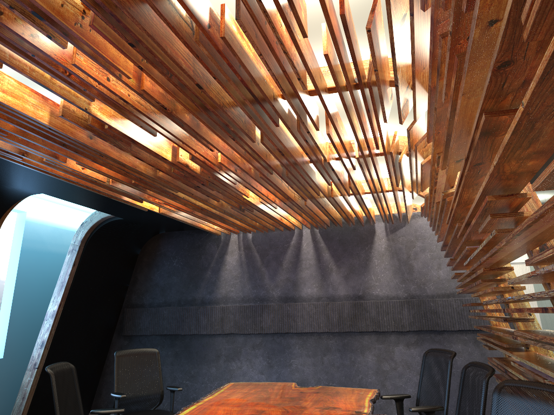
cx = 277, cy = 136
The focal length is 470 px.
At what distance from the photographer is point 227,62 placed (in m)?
2.69

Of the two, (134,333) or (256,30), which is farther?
(134,333)

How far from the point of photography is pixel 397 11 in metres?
2.30

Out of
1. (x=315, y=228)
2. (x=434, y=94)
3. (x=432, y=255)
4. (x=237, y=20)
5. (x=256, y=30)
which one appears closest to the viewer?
(x=237, y=20)

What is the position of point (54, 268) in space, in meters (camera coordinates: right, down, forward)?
(-3.94, 2.34, 8.42)

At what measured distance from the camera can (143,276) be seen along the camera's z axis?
8681 millimetres

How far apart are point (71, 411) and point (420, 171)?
3.74 m

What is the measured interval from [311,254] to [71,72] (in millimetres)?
5997

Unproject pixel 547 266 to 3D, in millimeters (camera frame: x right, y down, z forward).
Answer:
(1075, 518, 1884)

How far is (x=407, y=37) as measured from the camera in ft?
8.66

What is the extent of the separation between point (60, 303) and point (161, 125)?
503cm

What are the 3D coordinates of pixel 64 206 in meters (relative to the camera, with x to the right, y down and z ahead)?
(-3.96, 1.31, 8.84)

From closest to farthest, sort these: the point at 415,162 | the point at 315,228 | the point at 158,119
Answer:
the point at 158,119
the point at 415,162
the point at 315,228

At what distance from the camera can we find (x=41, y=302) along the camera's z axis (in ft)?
26.3

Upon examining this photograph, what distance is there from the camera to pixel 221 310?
8056 millimetres

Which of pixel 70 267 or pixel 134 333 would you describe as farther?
pixel 134 333

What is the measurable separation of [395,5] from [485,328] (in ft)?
13.1

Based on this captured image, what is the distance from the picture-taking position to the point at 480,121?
209 cm

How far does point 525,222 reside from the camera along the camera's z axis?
1938 millimetres

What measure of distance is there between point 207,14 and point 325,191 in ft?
12.3

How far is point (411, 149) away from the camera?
13.4 ft

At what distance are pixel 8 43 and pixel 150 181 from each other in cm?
276

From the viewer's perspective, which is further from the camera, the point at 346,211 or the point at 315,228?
the point at 315,228
